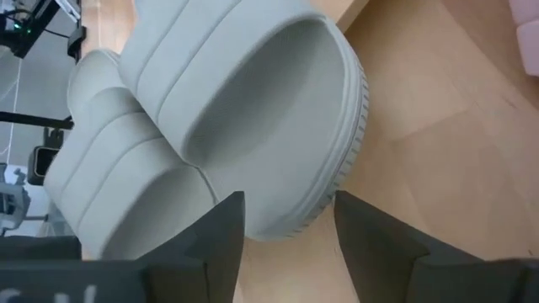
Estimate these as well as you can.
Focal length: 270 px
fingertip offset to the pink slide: Right 10.8 cm, up 6.2 cm, forward 3.8 cm
